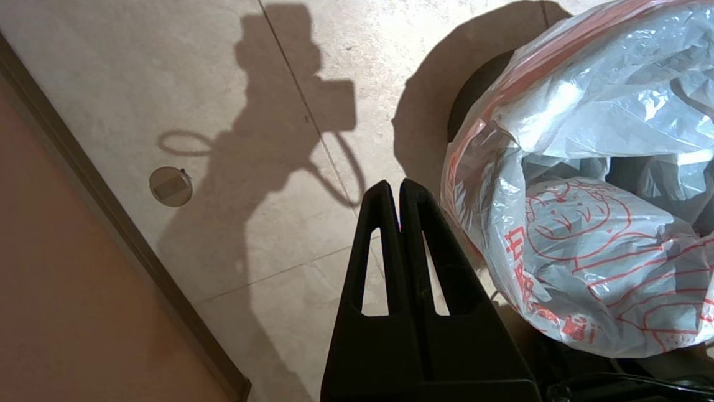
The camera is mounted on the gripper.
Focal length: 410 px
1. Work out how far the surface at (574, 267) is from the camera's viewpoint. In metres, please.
From the viewpoint of this photo, the surface at (574, 267) is 0.338 metres away.
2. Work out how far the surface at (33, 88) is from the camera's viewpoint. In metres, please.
From the viewpoint of this photo, the surface at (33, 88) is 0.517 metres away.
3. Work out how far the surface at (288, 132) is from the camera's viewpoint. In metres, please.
From the viewpoint of this photo, the surface at (288, 132) is 0.543 metres away.
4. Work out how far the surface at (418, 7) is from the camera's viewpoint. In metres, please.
From the viewpoint of this photo, the surface at (418, 7) is 0.489 metres away.
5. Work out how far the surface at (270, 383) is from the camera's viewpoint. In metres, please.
From the viewpoint of this photo, the surface at (270, 383) is 0.700 metres away.
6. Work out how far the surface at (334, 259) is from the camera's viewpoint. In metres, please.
From the viewpoint of this photo, the surface at (334, 259) is 0.612 metres away.
